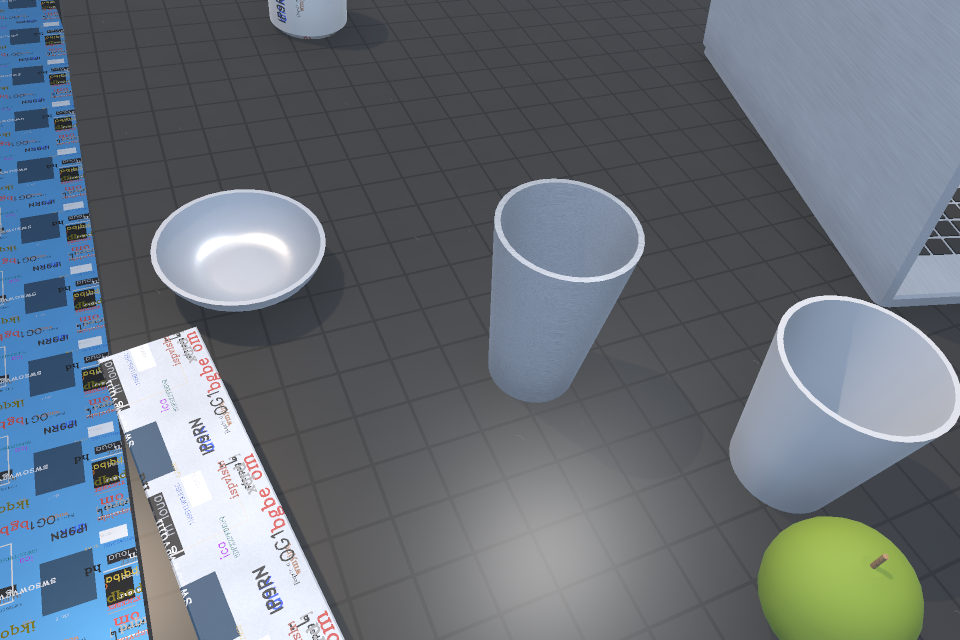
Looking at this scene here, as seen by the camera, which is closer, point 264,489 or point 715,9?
point 264,489

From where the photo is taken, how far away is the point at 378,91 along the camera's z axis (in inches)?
23.78

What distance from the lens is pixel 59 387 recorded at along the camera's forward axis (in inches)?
56.08

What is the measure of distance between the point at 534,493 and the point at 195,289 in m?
0.232

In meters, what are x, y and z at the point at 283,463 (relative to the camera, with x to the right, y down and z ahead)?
(-0.101, 0.074, 0.373)

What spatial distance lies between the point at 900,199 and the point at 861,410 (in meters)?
0.154

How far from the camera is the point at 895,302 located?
19.58 inches

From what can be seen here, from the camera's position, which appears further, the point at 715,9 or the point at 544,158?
the point at 715,9

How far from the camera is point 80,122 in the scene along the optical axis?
0.533 m

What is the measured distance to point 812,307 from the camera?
0.363m

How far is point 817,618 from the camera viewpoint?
30.3cm

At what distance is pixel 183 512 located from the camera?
312 mm

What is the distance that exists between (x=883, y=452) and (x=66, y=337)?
1.571 m

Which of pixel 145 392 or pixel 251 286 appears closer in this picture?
pixel 145 392

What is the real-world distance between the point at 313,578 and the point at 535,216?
206mm

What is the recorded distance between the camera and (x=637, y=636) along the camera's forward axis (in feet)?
1.105

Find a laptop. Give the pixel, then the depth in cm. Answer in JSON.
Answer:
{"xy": [859, 126], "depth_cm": 48.6}

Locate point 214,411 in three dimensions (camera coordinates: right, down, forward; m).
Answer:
(-0.126, 0.044, 0.346)
